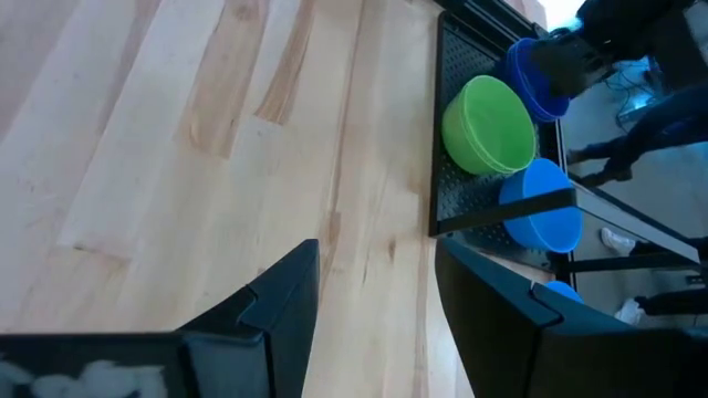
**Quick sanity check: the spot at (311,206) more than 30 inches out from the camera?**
No.

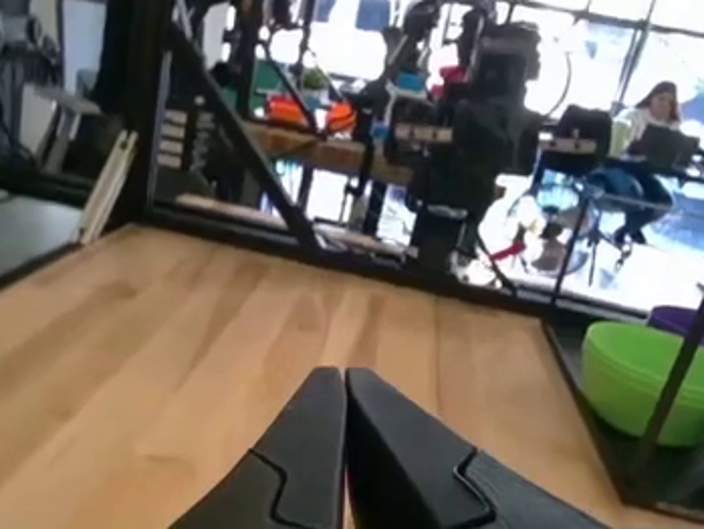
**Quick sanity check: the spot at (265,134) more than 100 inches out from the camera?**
No.

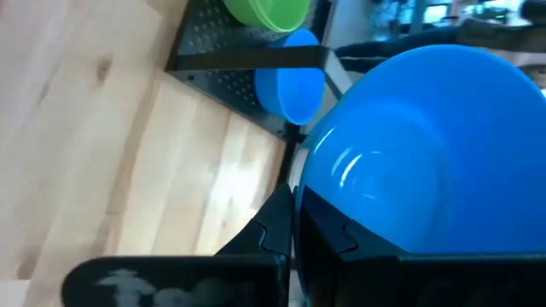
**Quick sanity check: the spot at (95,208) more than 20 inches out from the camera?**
No.

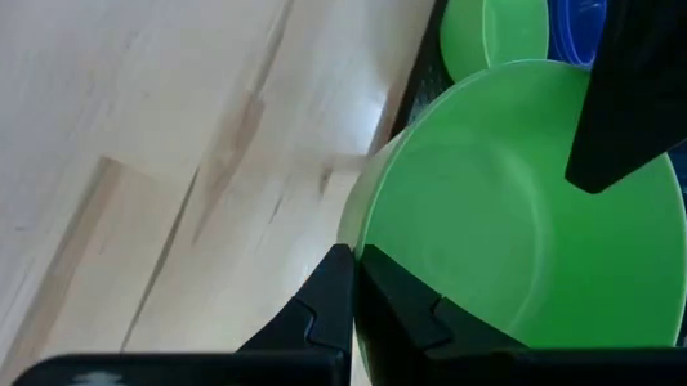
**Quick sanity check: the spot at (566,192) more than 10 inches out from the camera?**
No.

